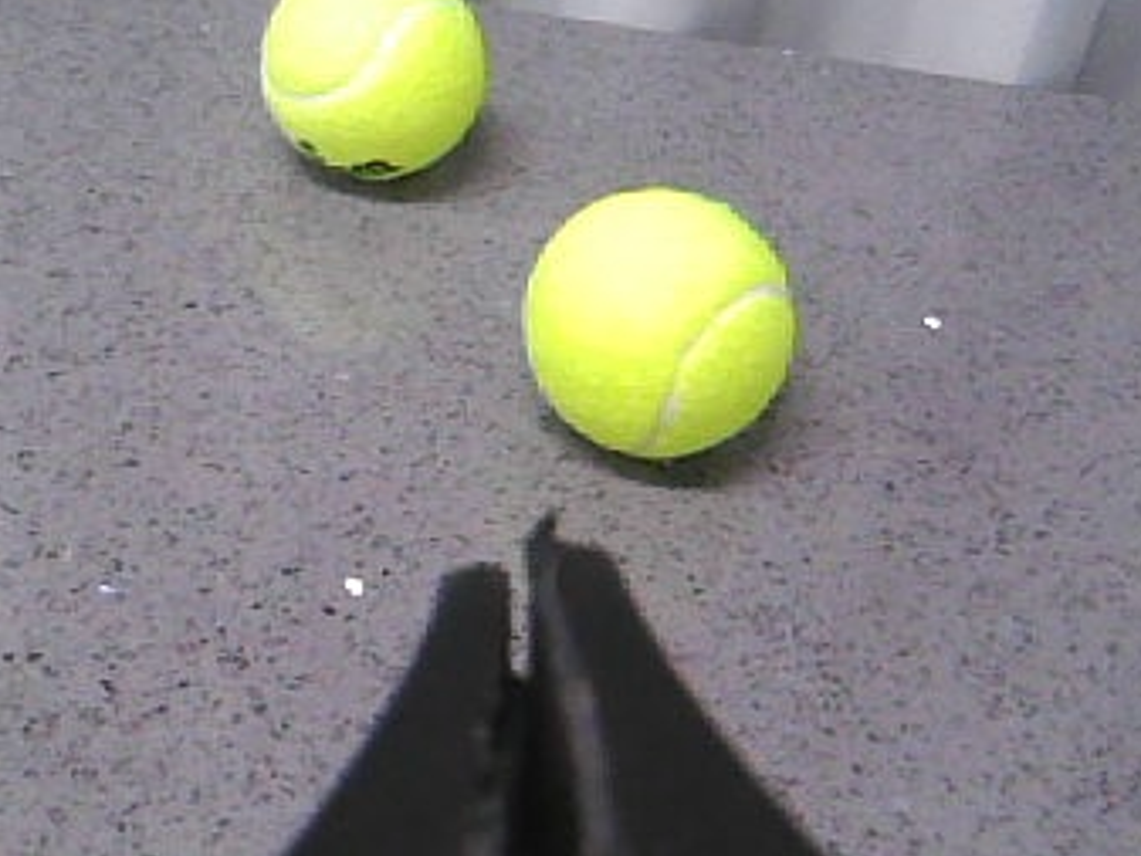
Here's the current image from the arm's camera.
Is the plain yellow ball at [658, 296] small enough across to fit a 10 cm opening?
Yes.
